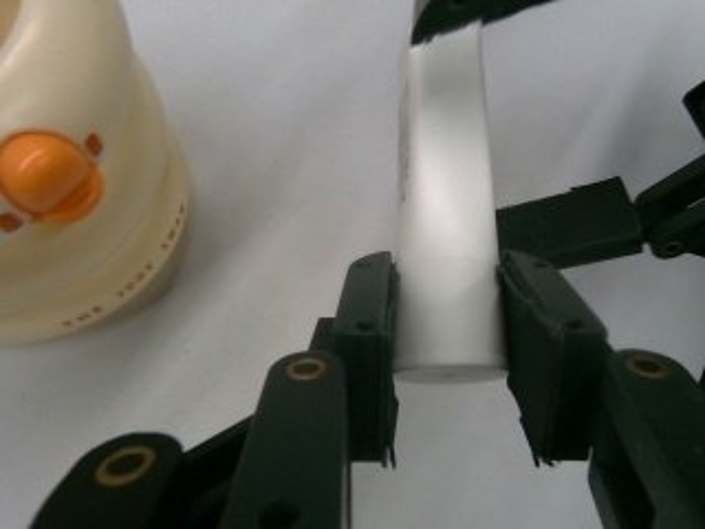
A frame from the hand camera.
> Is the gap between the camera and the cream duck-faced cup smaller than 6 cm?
No
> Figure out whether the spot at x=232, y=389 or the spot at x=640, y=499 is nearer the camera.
The spot at x=640, y=499
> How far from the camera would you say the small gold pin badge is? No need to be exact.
I can't find the small gold pin badge in this picture.
